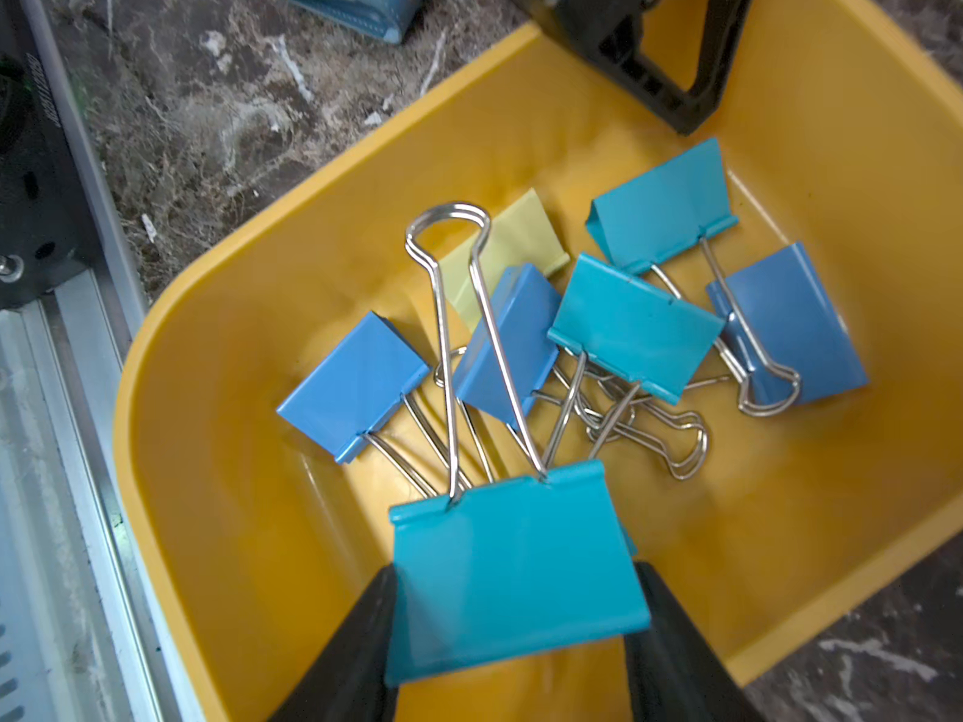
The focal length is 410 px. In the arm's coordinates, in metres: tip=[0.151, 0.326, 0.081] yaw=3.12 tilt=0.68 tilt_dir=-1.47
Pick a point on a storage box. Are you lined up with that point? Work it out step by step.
Storage box: pixel (876, 179)
Spot straight below the gripper: (509, 591)
Error right in the picture ≈ 0.116 m
Error up in the picture ≈ 0.111 m
Picture right, in the arm's axes = (cos(yaw), sin(yaw)) = (cos(3.12), sin(3.12)) = (-1.000, 0.022)
Picture up, in the arm's axes = (-sin(yaw), cos(yaw)) = (-0.022, -1.000)
Move = error right × picture right + error up × picture up = 0.116 × (-1.000, 0.022) + 0.111 × (-0.022, -1.000) = (-0.118, -0.108) m
Goal = tip + move = (0.151, 0.326) + (-0.118, -0.108) = (0.033, 0.218) m
Distance to move = √((-0.118)² + (-0.108)²) = 0.160 m
Lined up (within 0.02 m)? 0.160 ≥ 0.02, so no
